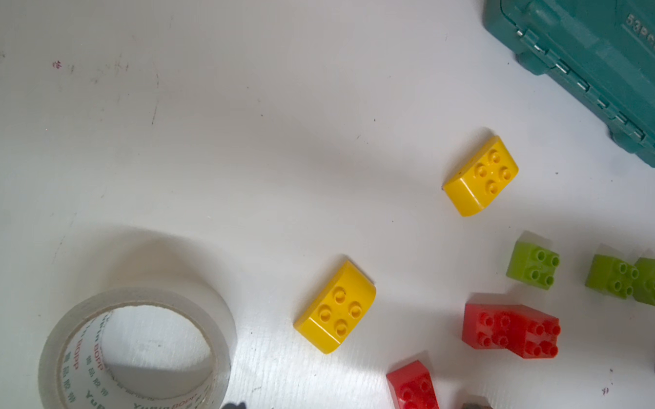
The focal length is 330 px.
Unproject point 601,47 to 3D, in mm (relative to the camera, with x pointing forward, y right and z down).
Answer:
(235, 202, -108)

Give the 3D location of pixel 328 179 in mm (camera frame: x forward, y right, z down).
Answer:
(250, 2, -17)

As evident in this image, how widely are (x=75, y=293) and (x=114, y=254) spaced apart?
3.3 centimetres

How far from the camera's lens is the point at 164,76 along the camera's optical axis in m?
0.232

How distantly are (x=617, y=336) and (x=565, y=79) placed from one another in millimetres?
247

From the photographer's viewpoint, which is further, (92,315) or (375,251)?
(375,251)

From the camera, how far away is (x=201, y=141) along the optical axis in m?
0.235

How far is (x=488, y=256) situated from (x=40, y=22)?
1.141 feet

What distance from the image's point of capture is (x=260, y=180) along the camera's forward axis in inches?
9.49

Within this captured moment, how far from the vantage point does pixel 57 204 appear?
8.64 inches

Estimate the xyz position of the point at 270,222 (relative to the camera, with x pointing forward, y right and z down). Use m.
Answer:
(0.242, -0.040, 0.013)

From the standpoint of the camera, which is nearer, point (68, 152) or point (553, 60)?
point (68, 152)

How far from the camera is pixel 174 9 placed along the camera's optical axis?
9.20 inches

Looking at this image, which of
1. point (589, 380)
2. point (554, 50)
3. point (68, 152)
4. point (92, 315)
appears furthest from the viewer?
point (589, 380)

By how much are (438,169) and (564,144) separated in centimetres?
13.1

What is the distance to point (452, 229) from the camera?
268 mm

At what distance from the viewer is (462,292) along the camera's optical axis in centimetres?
27.0

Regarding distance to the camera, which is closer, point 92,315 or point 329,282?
point 92,315

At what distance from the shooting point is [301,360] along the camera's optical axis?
24.5 centimetres

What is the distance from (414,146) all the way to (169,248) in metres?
0.193

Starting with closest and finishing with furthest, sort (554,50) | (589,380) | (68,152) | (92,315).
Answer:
(92,315), (68,152), (554,50), (589,380)

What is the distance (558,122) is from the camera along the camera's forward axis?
0.942 feet

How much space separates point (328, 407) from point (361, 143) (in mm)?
196
